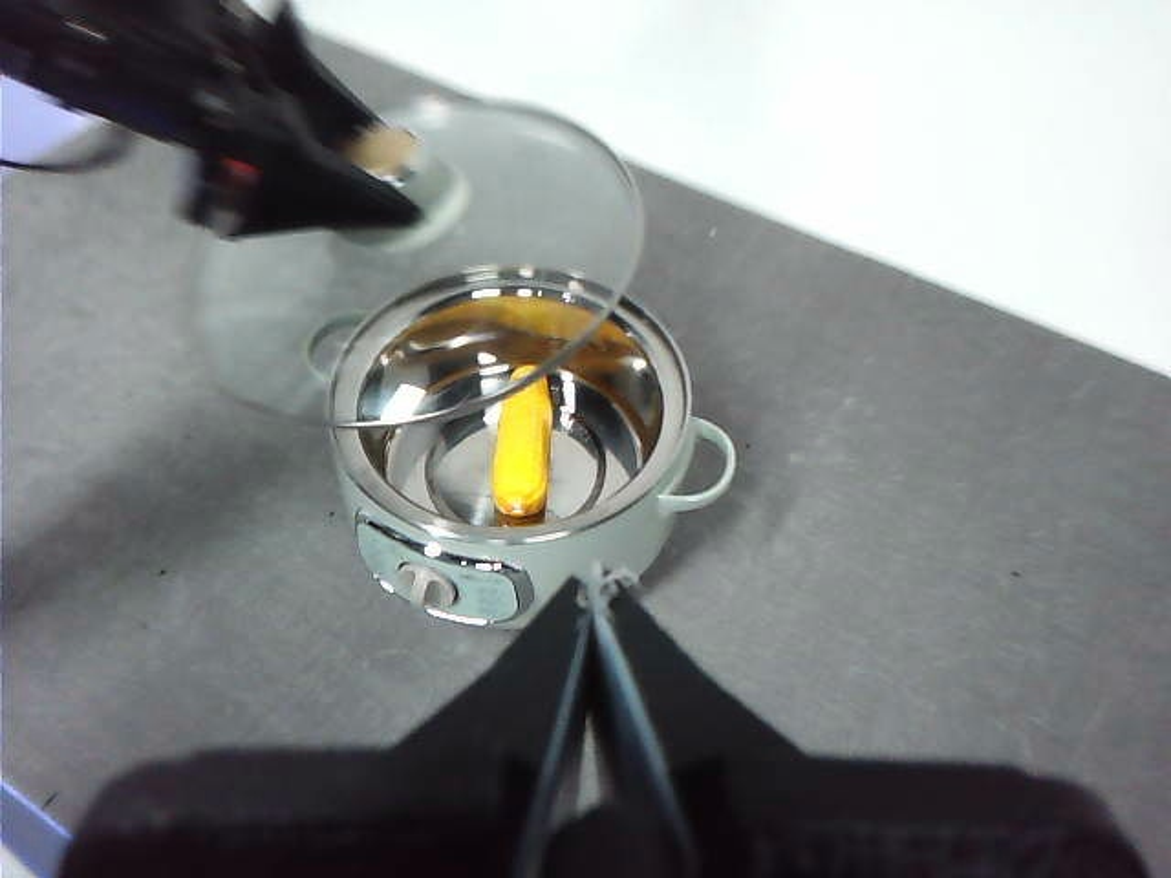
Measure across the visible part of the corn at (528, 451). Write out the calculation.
Real size ≈ 4.0 cm
Edge pixels: (493, 451), (551, 451)
Size in the image = 551 - 493 = 58 px
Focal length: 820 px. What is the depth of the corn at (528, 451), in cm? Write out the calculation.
Depth = focal length * real size / size in the image = 820 * 4.0 / 58 = 56.6 cm
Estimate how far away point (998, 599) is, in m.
0.621
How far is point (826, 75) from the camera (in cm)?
74.4
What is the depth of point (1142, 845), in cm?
52.2
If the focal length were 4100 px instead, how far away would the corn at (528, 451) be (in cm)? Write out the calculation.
Depth = focal length * real size / size in the image = 4100 * 4.0 / 58 = 282.8 cm
